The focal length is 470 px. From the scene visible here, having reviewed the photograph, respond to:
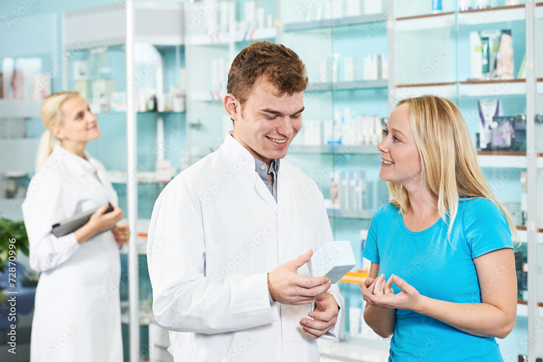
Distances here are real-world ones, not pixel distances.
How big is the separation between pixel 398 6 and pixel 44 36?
9.26 ft

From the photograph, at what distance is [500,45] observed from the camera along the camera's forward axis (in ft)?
9.54

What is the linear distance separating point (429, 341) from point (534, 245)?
1.68 metres

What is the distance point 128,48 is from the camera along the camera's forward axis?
3.77 meters

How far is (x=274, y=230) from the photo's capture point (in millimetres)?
1519

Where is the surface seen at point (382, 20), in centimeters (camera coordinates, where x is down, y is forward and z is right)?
(-114, 335, 79)

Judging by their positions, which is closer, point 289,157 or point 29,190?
point 29,190

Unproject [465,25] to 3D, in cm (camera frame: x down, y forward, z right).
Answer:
(-101, 305, 125)

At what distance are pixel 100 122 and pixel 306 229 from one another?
2.94 m

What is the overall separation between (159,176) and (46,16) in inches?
63.3

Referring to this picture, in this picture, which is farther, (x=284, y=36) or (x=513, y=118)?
(x=284, y=36)

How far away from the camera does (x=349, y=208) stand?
355cm

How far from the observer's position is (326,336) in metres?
1.59

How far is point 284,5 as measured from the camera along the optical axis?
365cm

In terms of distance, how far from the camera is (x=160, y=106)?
4.06m

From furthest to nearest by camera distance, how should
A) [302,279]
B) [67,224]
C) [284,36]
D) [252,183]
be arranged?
1. [284,36]
2. [67,224]
3. [252,183]
4. [302,279]

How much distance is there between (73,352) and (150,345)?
1.23 metres

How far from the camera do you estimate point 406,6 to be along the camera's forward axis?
318 centimetres

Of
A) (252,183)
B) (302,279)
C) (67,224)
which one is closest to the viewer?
(302,279)

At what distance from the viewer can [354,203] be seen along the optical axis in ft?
11.7

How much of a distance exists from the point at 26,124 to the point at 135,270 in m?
1.44

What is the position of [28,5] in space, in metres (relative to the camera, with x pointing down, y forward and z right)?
(-1.43, 3.85, -1.97)

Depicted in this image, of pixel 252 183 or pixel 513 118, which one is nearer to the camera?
pixel 252 183
